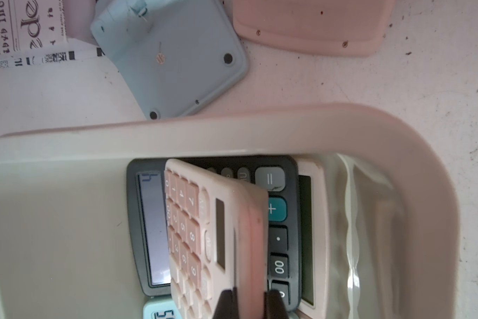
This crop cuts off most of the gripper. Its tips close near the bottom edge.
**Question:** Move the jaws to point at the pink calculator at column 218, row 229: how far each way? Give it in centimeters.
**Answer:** 1.7 cm to the left / 1.9 cm up

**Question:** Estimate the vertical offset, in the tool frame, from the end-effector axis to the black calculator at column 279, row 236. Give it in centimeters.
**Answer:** 3.5 cm down

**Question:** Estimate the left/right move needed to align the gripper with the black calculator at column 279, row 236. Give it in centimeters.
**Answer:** 1.7 cm to the right

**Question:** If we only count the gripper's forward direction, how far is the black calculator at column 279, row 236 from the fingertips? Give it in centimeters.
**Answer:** Around 7.7 cm

